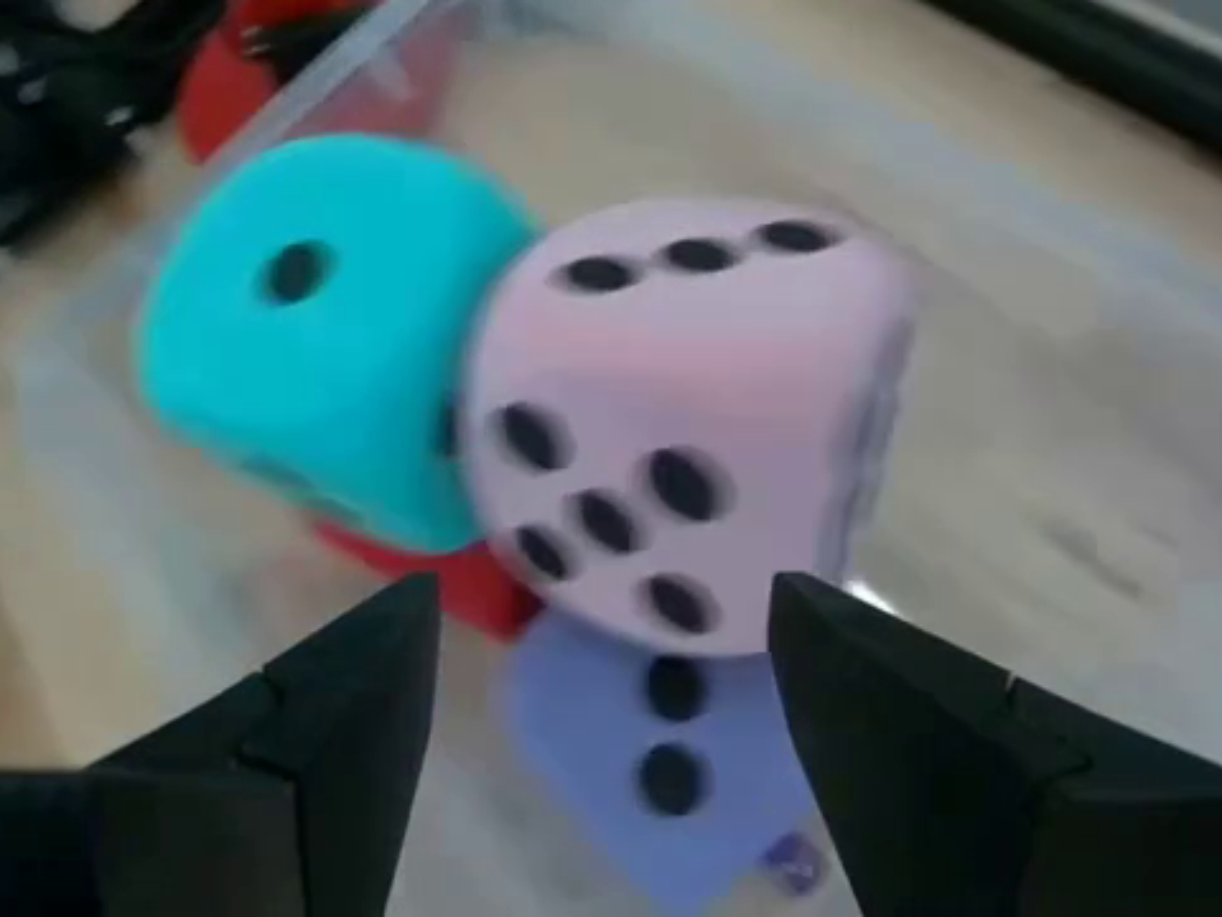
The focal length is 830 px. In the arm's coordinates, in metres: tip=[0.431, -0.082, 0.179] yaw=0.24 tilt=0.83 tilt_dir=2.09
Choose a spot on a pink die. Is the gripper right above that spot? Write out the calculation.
Pink die: pixel (693, 421)
Spot straight below the gripper: (694, 710)
Error right in the image ≈ 0.012 m
Error up in the image ≈ 0.039 m
Image right, in the arm's axes = (cos(yaw), sin(yaw)) = (cos(0.24), sin(0.24)) = (0.971, 0.238)
Image up, in the arm's axes = (-sin(yaw), cos(yaw)) = (-0.238, 0.971)
Move = error right · image right + error up · image up = 0.012 · (0.971, 0.238) + 0.039 · (-0.238, 0.971) = (0.002, 0.041) m
Goal = tip + move = (0.431, -0.082) + (0.002, 0.041) = (0.433, -0.041) m
Distance to move = √(0.002² + 0.041²) = 0.041 m
Lined up (within 0.02 m)? 0.041 ≥ 0.02, so no
